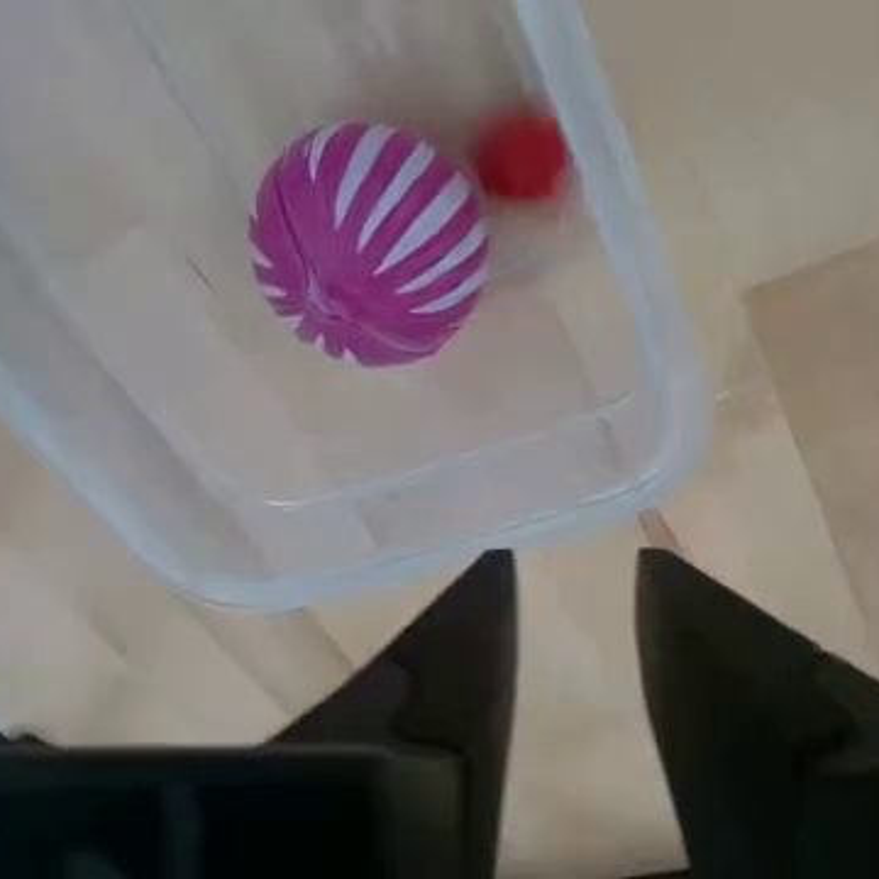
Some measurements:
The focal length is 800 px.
Question: Counting the red fruit @ (521, 150) and the magenta striped ball, how many lie further left in the image than the magenta striped ball: one or none?
Answer: none

Question: If the wrist camera rolled 180 degrees about its lens axis, on which side of the magenta striped ball would the red fruit @ (521, 150) appear, left or right?
Answer: left

